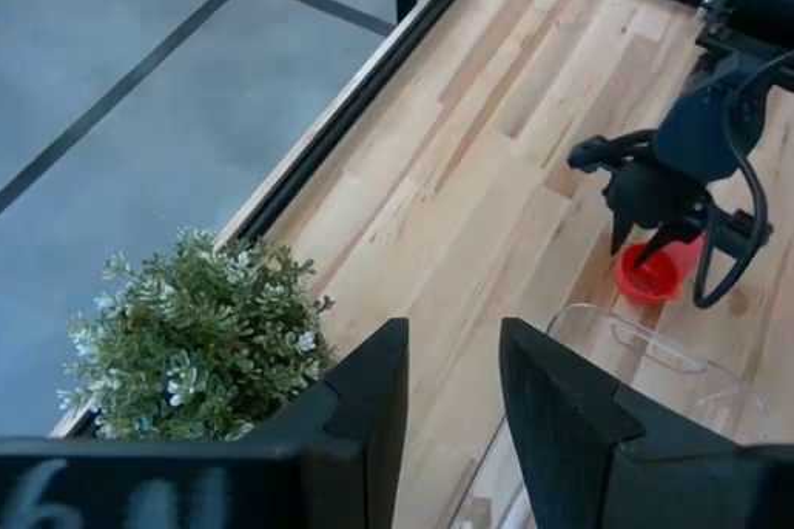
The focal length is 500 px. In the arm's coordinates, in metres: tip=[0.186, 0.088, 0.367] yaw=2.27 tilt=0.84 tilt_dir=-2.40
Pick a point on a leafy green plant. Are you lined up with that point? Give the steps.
Leafy green plant: at (204, 352)
Spot straight below the gripper: (447, 477)
Error right in the picture ≈ -0.142 m
Error up in the picture ≈ 0.052 m
Picture right, in the arm's axes = (cos(yaw), sin(yaw)) = (cos(2.27), sin(2.27)) = (-0.644, 0.765)
Picture up, in the arm's axes = (-sin(yaw), cos(yaw)) = (-0.765, -0.644)
Move = error right × picture right + error up × picture up = -0.142 × (-0.644, 0.765) + 0.052 × (-0.765, -0.644) = (0.052, -0.142) m
New position = tip + move = (0.186, 0.088) + (0.052, -0.142) = (0.238, -0.054) m
Length of the move = √(0.052² + (-0.142)²) = 0.151 m
Lined up (within 0.02 m)? 0.151 ≥ 0.02, so no
